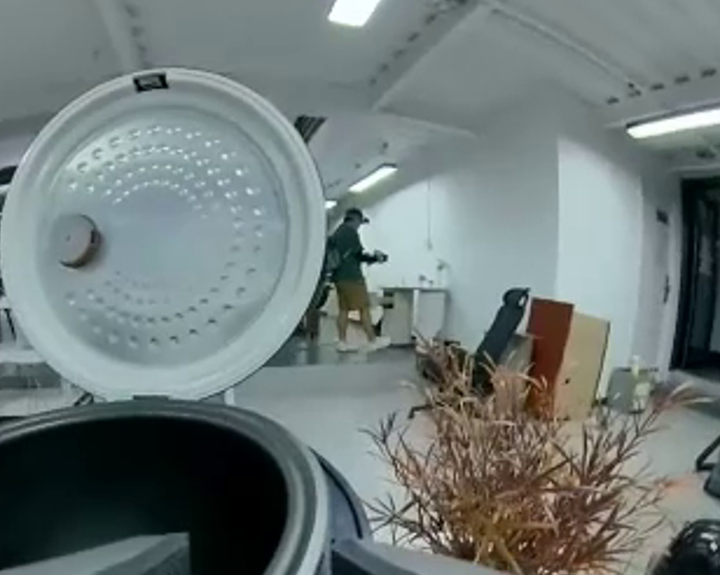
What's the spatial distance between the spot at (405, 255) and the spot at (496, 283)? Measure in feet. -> 5.3
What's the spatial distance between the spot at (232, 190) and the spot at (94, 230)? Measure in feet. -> 0.4
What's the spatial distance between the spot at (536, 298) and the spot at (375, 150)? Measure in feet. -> 9.0
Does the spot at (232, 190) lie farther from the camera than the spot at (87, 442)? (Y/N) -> Y
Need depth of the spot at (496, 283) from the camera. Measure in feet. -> 11.6
